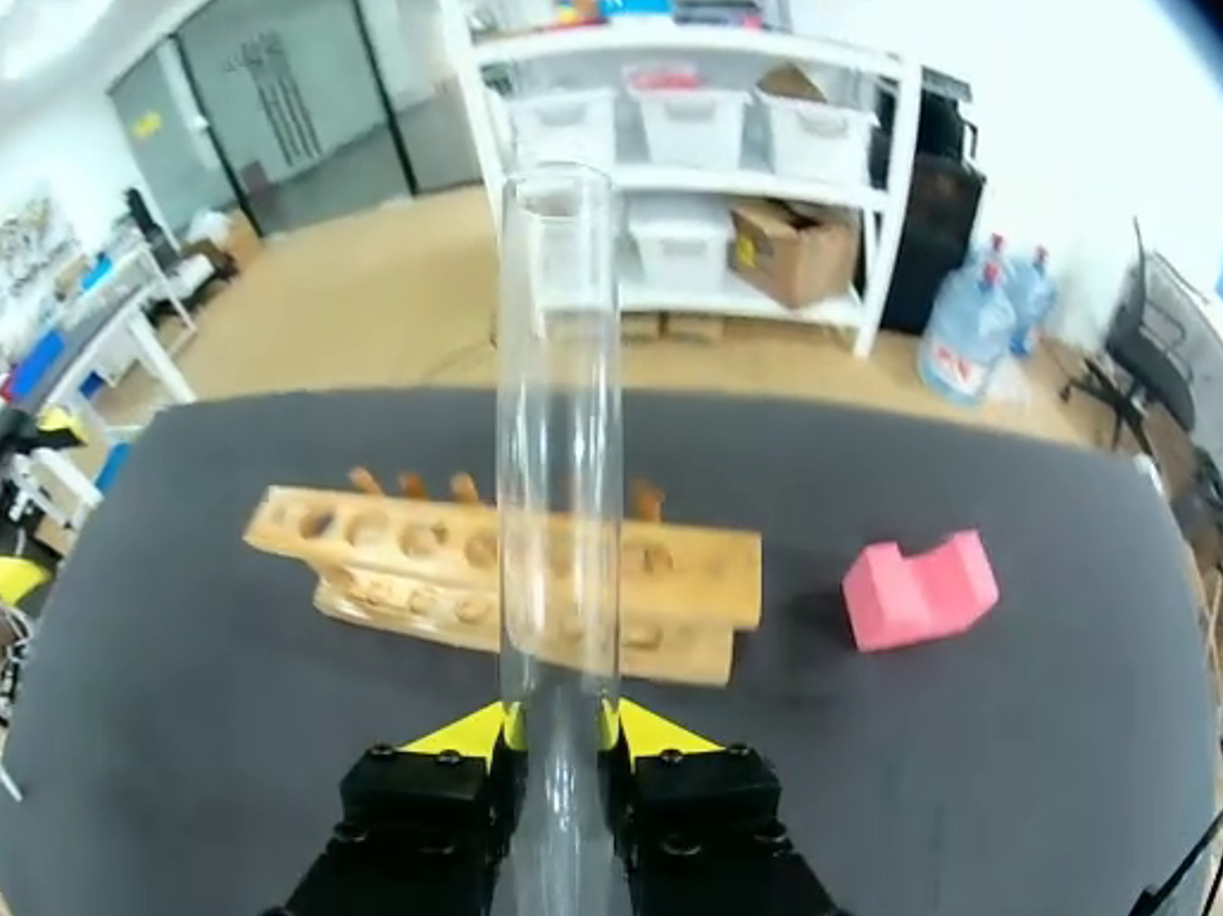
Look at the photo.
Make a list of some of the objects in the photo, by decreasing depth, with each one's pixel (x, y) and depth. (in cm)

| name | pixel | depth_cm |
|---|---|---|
| cardboard box | [241, 241] | 273.2 |
| cardboard box | [646, 324] | 155.5 |
| cardboard box | [700, 329] | 150.8 |
| white plastic bin | [681, 243] | 126.8 |
| cardboard box | [798, 255] | 116.3 |
| large blue water bottle | [971, 322] | 104.7 |
| white plastic bin | [579, 124] | 99.5 |
| white plastic bin | [684, 127] | 94.8 |
| white plastic bin | [822, 141] | 88.0 |
| pink foam block | [893, 598] | 21.0 |
| wooden test tube rack | [410, 565] | 19.6 |

